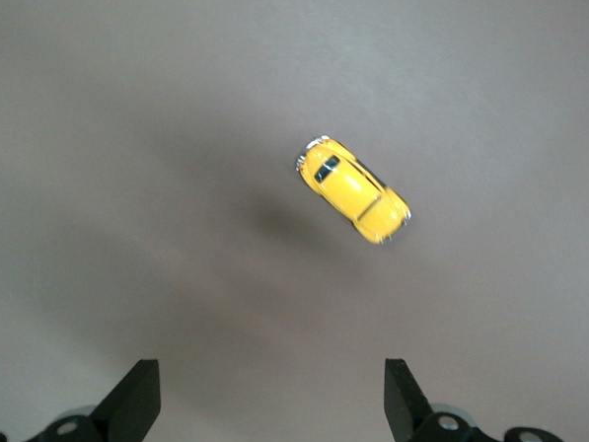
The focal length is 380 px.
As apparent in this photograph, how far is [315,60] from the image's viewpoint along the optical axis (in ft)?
1.059

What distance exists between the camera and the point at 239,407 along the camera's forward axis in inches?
16.92

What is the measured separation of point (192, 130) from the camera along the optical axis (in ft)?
1.136

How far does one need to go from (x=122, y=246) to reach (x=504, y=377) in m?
0.416

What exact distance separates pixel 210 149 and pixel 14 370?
0.353 m

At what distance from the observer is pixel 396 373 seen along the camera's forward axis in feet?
0.439

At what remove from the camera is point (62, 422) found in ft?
0.344

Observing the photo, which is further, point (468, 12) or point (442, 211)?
point (442, 211)

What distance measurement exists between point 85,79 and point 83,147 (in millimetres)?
61

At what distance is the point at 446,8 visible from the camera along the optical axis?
30.4 centimetres

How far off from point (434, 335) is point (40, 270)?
413mm

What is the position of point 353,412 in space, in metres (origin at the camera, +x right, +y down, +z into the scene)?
(0.066, 0.213, 0.421)

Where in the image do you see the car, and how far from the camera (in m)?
(354, 190), 0.315 m

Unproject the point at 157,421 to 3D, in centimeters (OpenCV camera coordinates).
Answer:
(-16.0, 23.5, 44.4)

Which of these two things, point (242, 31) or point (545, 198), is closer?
point (242, 31)

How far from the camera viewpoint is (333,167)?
1.029 feet

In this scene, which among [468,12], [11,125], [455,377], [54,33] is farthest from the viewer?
[455,377]

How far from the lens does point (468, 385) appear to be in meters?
0.400
